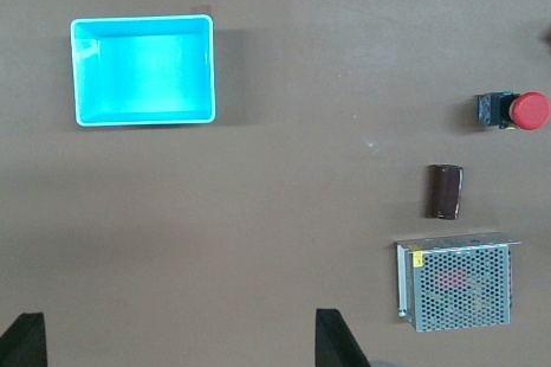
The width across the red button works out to 40 mm.
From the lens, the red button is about 458 mm away.
